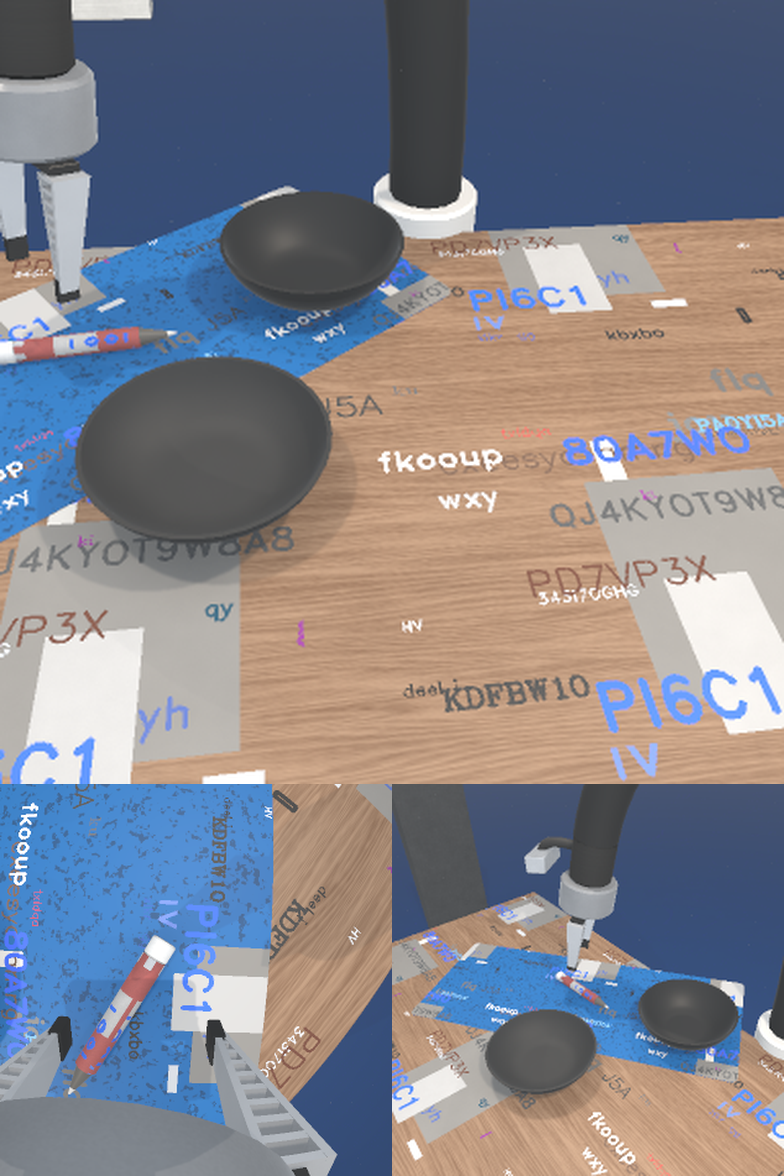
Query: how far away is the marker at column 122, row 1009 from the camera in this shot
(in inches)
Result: Around 7.4 inches.
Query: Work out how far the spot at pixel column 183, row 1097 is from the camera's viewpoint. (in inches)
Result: Around 8.5 inches.
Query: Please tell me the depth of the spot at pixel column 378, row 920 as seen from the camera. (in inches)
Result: Around 8.2 inches.
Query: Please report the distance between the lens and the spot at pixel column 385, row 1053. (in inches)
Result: Around 35.1 inches.
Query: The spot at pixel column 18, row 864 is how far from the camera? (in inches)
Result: Around 7.3 inches.
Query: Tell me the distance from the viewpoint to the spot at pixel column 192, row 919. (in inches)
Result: Around 7.8 inches.
